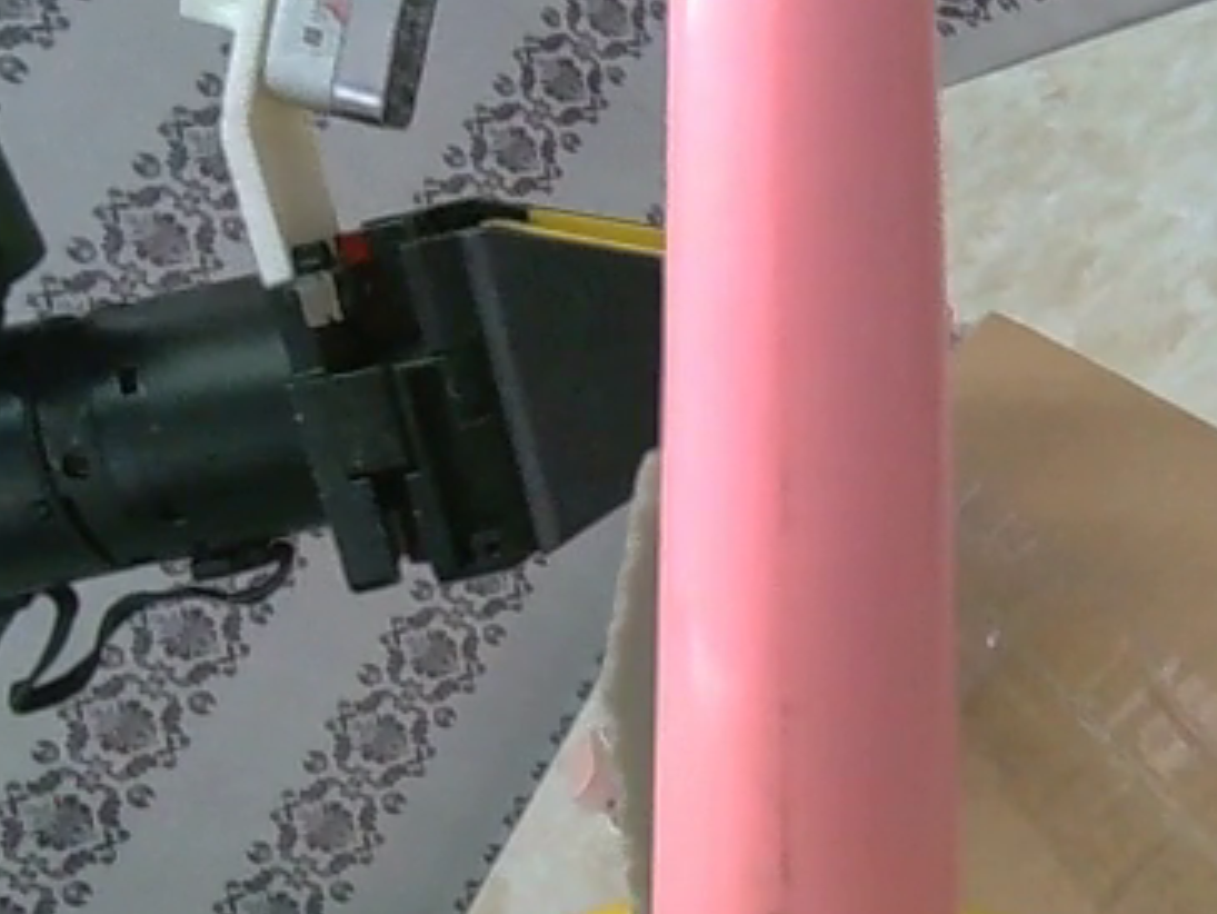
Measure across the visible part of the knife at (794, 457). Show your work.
True span ≈ 1.3 cm
Edges: (661, 457), (948, 457)
Apparent span = 948 - 661 = 287 px
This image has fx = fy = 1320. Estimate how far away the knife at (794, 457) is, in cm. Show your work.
Distance = focal length * true span / apparent span = 1320 * 1.3 / 287 = 6.0 cm
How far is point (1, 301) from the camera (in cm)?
25.7
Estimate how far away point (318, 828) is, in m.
0.789
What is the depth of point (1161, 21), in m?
0.750
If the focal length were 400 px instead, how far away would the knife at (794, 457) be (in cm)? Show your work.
Distance = focal length * true span / apparent span = 400 * 1.3 / 287 = 1.8 cm
